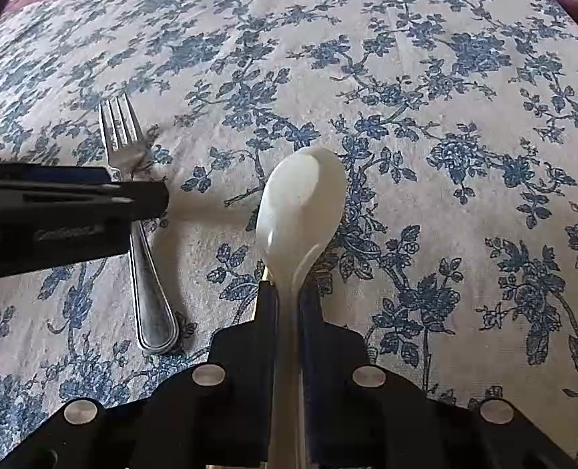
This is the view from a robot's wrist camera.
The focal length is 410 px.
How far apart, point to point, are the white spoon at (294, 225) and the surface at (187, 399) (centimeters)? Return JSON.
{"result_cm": 6.8}
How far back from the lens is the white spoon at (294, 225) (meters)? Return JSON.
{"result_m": 0.128}
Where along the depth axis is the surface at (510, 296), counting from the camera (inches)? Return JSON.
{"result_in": 6.1}
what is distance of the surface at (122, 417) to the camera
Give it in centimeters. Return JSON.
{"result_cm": 7.4}
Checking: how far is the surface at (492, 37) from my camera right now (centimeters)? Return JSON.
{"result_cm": 27.6}
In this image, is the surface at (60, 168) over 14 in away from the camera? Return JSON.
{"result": false}
